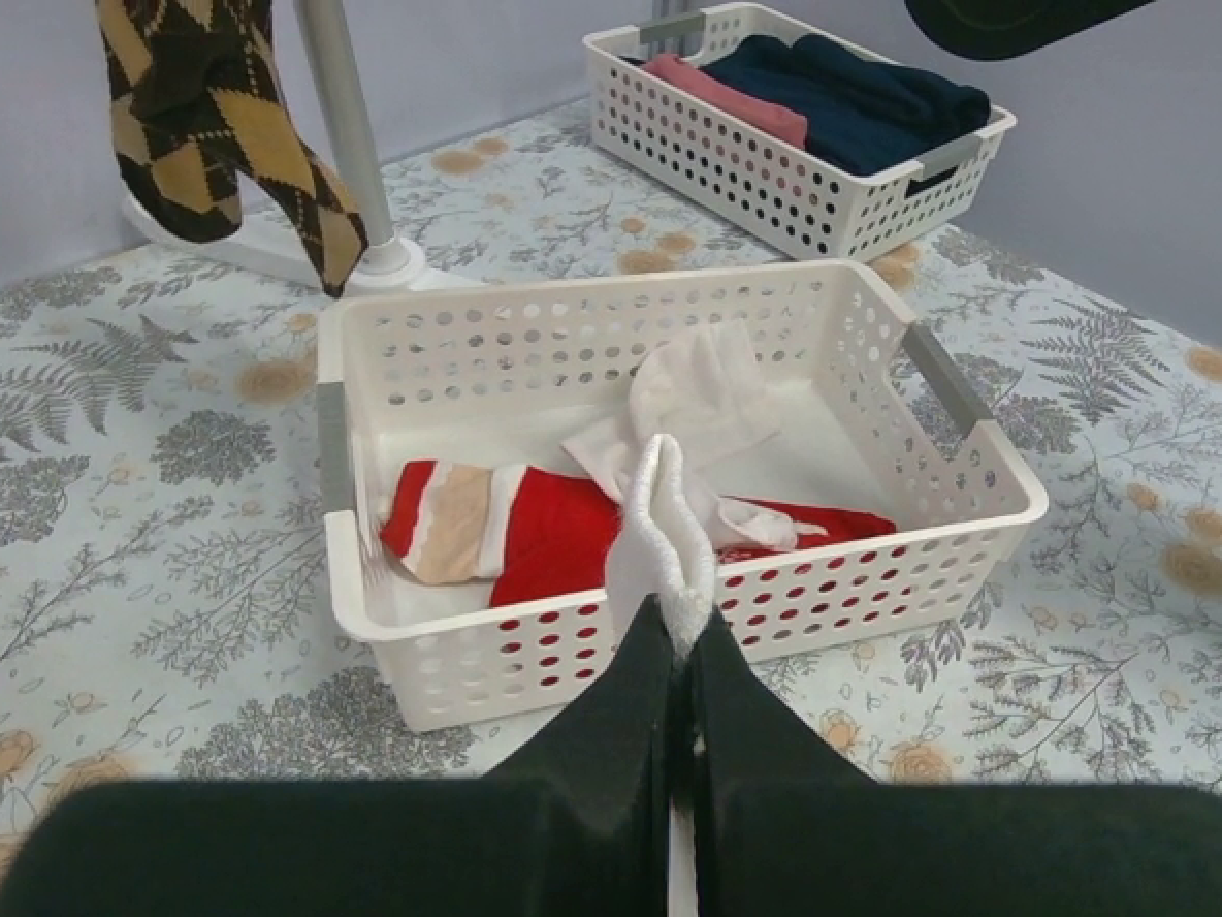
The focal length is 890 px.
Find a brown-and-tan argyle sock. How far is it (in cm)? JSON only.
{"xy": [201, 114], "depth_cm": 32.8}
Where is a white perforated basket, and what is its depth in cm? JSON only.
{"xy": [467, 372], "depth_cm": 47.8}
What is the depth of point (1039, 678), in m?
0.42
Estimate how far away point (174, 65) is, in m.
0.31
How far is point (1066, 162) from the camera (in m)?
0.73
